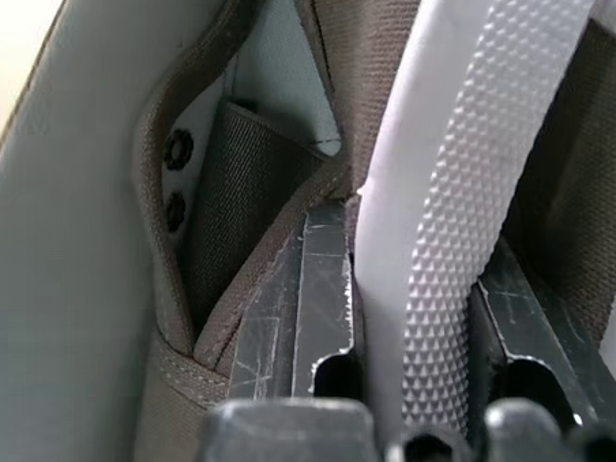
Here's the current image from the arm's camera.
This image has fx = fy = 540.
point x=34, y=48 range from camera (centimetres) = 8.6
point x=545, y=245 range from camera (centimetres) = 7.9
point x=383, y=128 range from camera (centimetres) = 6.3
point x=412, y=273 range from camera (centimetres) = 6.4
point x=609, y=293 range from camera (centimetres) = 7.2
point x=66, y=142 range from camera (centimetres) = 9.3
distance point x=545, y=245 to point x=66, y=142 (centimetres) = 8.0
